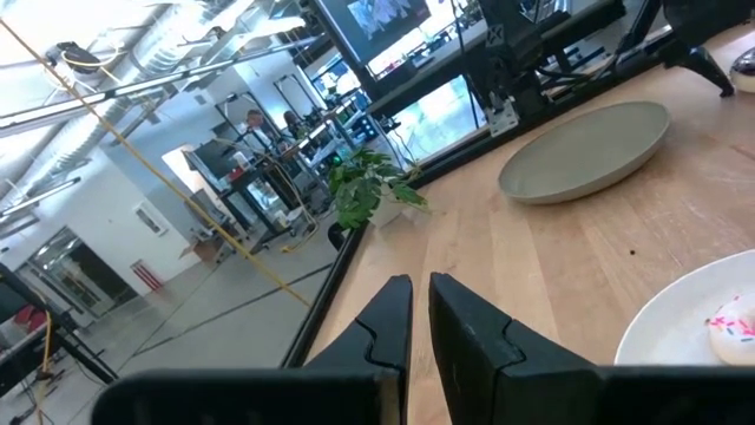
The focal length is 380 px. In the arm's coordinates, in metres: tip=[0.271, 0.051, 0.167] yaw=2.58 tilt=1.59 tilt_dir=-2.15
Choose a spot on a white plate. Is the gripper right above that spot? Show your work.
White plate: at (664, 340)
Spot straight below the gripper: below the image
Error right in the image: about 0.085 m
Error up in the image: about 0.094 m
Image right, in the arm's axes = (cos(yaw), sin(yaw)) = (cos(2.58), sin(2.58)) = (-0.846, 0.533)
Image up, in the arm's axes = (-sin(yaw), cos(yaw)) = (-0.533, -0.846)
Move = error right * image right + error up * image up = 0.085 * (-0.846, 0.533) + 0.094 * (-0.533, -0.846) = (-0.122, -0.034) m
New position = tip + move = (0.271, 0.051) + (-0.122, -0.034) = (0.149, 0.017) m
Distance to move = sqrt((-0.122)^2 + (-0.034)^2) = 0.127 m
Lined up (within 0.02 m)? 0.127 >= 0.02, so no
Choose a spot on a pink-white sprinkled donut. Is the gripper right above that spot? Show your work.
Pink-white sprinkled donut: at (733, 320)
Spot straight below the gripper: below the image
Error right in the image: about 0.115 m
Error up in the image: about 0.078 m
Image right, in the arm's axes = (cos(yaw), sin(yaw)) = (cos(2.58), sin(2.58)) = (-0.846, 0.533)
Image up, in the arm's axes = (-sin(yaw), cos(yaw)) = (-0.533, -0.846)
Move = error right * image right + error up * image up = 0.115 * (-0.846, 0.533) + 0.078 * (-0.533, -0.846) = (-0.139, -0.005) m
New position = tip + move = (0.271, 0.051) + (-0.139, -0.005) = (0.132, 0.046) m
Distance to move = sqrt((-0.139)^2 + (-0.005)^2) = 0.139 m
Lined up (within 0.02 m)? 0.139 >= 0.02, so no
